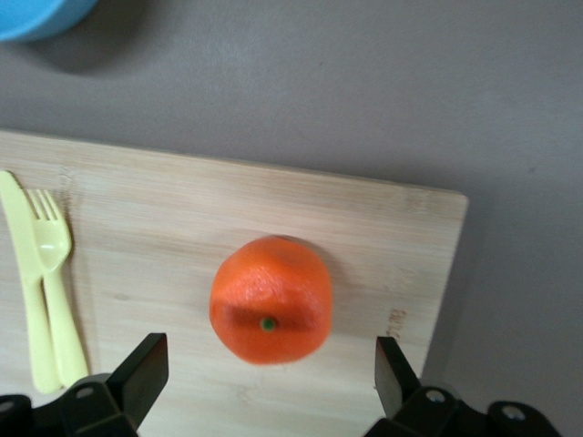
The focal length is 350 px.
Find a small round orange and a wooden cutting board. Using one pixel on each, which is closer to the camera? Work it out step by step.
Small round orange: pixel (271, 299), depth ≈ 18.5 cm
Wooden cutting board: pixel (183, 228), depth ≈ 23.6 cm
Depths: 18.5 < 23.6
Answer: small round orange
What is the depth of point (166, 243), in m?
0.240
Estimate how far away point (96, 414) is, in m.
0.093
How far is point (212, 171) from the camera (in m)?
0.225
